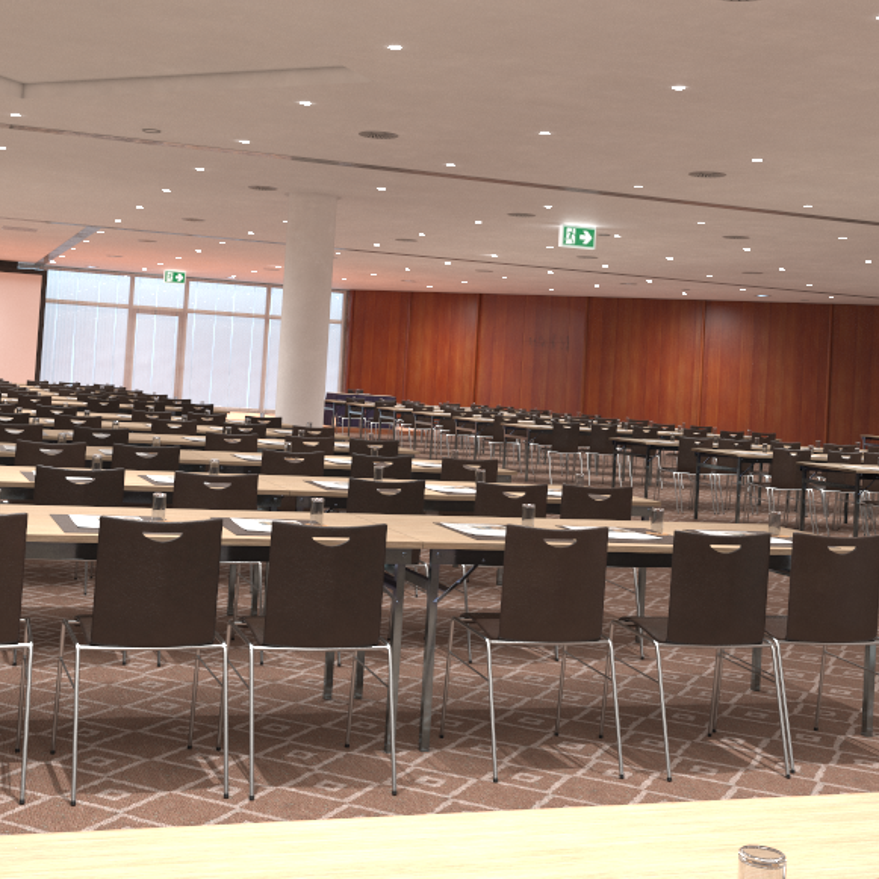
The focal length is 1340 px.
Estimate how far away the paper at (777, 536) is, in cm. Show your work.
Edge pixels: (701, 529), (792, 540)
Real size ≈ 42.0 cm
Size in pixels = sqrt((792 - 701)^2 + (540 - 529)^2) = 92 px
Depth = focal length * real size / size in pixels = 1340 * 42.0 / 92 = 611.7 cm
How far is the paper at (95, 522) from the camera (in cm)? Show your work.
Edge pixels: (69, 515), (141, 519)
Real size ≈ 28.3 cm
Size in pixels = sqrt((141 - 69)^2 + (519 - 515)^2) = 72 px
Depth = focal length * real size / size in pixels = 1340 * 28.3 / 72 = 526.7 cm
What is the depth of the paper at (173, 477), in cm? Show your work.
Edge pixels: (142, 478), (209, 477)
Real size ≈ 36.6 cm
Size in pixels = sqrt((209 - 142)^2 + (478 - 477)^2) = 67 px
Depth = focal length * real size / size in pixels = 1340 * 36.6 / 67 = 732.0 cm
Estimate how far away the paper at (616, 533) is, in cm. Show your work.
Edge pixels: (559, 527), (660, 536)
Real size ≈ 45.5 cm
Size in pixels = sqrt((660 - 559)^2 + (536 - 527)^2) = 101 px
Depth = focal length * real size / size in pixels = 1340 * 45.5 / 101 = 603.7 cm
